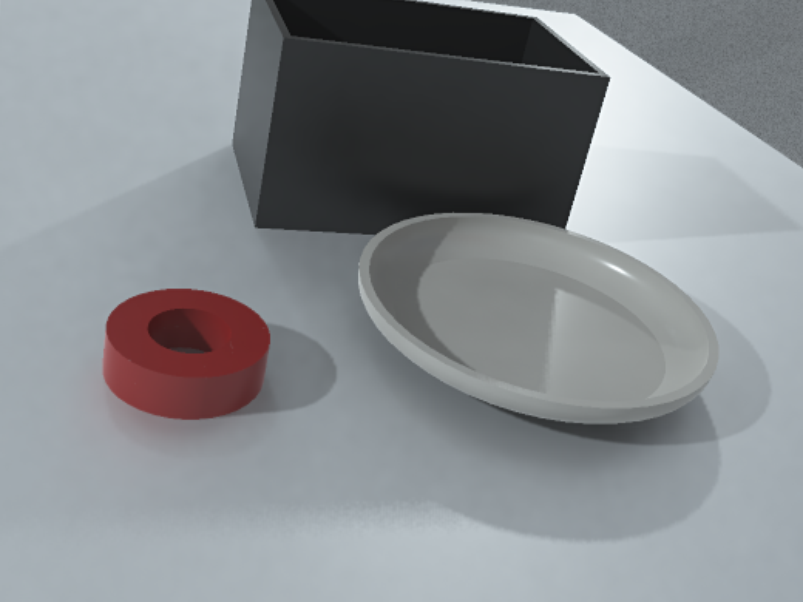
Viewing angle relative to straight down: 61°
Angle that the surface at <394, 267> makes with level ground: 31°
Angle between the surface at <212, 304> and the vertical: 88°
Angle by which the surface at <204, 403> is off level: 90°
